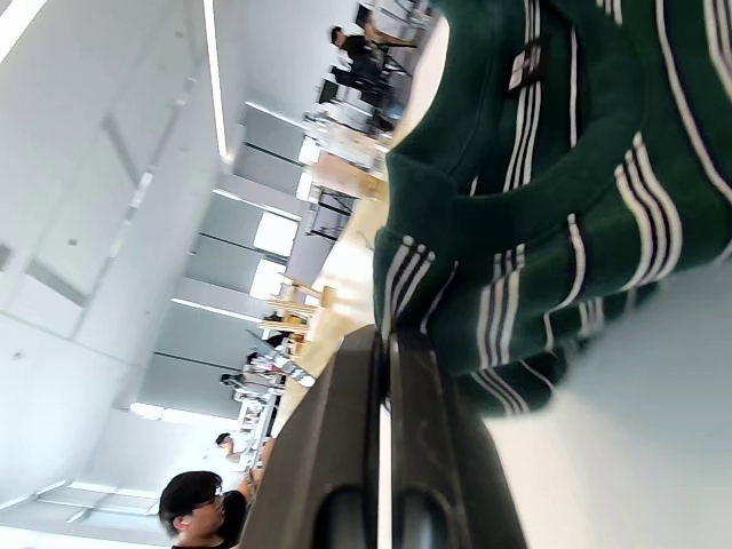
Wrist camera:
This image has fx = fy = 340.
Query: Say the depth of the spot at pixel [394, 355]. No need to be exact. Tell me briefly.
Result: The distance between the lens and the spot at pixel [394, 355] is 8 cm.
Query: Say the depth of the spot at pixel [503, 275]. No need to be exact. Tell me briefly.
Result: The distance between the lens and the spot at pixel [503, 275] is 10 cm.
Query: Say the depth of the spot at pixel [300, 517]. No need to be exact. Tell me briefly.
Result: The distance between the lens and the spot at pixel [300, 517] is 5 cm.
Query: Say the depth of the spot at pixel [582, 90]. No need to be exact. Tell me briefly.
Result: The distance between the lens and the spot at pixel [582, 90] is 13 cm.
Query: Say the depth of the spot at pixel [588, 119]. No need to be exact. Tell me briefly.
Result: The distance between the lens and the spot at pixel [588, 119] is 12 cm.
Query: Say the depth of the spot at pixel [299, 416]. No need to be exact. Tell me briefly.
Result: The distance between the lens and the spot at pixel [299, 416] is 6 cm.
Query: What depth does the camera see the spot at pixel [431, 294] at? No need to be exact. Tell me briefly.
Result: Along the camera's viewing axis, the spot at pixel [431, 294] is 10 cm out.
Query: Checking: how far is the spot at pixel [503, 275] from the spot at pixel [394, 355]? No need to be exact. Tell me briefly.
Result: From the spot at pixel [503, 275] to the spot at pixel [394, 355] it is 5 cm.
